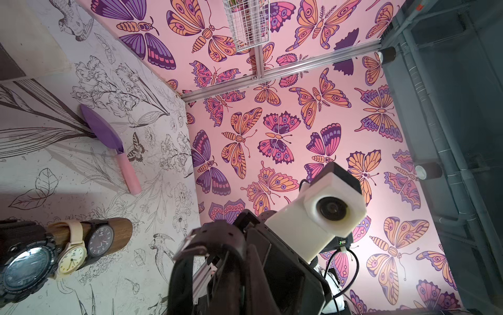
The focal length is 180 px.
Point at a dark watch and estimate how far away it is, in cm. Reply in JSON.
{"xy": [98, 241], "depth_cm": 25.3}
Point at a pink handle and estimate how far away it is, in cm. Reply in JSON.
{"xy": [124, 164], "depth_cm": 41.1}
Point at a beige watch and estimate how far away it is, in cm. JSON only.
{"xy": [72, 256], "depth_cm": 21.8}
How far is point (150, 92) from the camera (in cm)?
61.3
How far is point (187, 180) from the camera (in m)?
0.756
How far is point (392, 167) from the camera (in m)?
0.733
